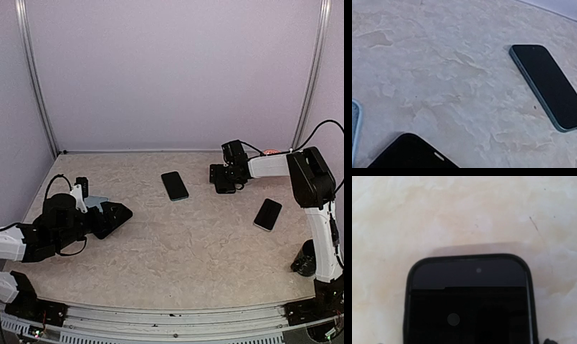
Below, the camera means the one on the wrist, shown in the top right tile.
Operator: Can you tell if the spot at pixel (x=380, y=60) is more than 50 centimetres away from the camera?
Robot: No.
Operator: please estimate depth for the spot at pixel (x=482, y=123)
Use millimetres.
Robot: Roughly 304 millimetres from the viewpoint.
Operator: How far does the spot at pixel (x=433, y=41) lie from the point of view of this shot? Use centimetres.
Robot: 36.7 centimetres from the camera.
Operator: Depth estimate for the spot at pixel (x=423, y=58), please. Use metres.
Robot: Around 0.339 metres.
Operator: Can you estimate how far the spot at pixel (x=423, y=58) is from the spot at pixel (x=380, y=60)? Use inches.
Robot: Estimated: 2.0 inches.
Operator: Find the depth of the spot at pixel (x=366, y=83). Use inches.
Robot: 11.3 inches or so.
